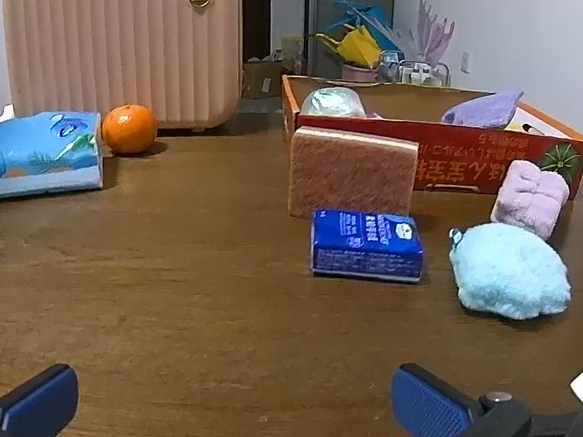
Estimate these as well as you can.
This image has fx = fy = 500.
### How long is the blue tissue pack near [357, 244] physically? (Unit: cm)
approximately 7.3cm

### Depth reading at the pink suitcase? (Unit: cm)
approximately 53.9cm

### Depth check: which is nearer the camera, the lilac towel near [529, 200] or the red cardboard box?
the lilac towel

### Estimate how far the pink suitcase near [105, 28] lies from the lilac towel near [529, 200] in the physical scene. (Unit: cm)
approximately 49.4cm

